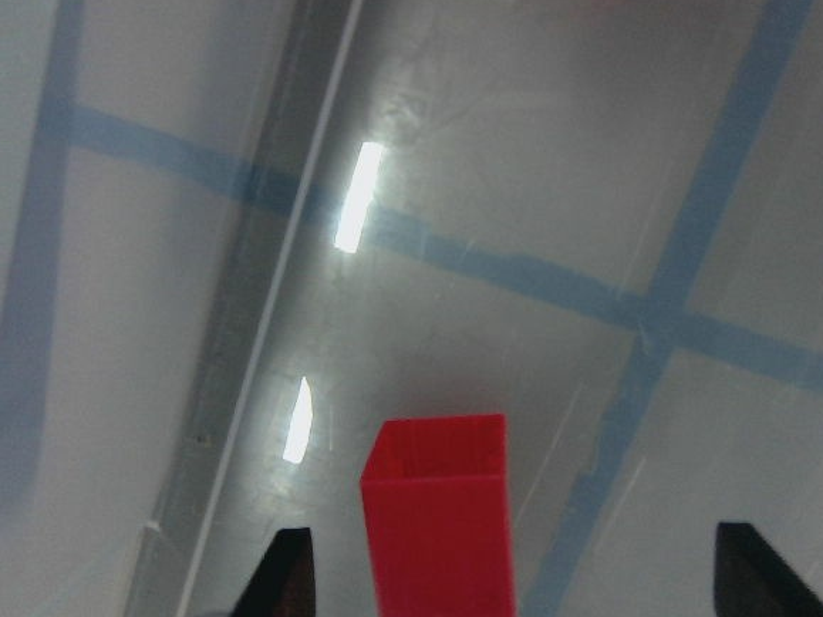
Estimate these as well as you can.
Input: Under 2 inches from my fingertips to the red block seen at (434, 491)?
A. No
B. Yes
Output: B
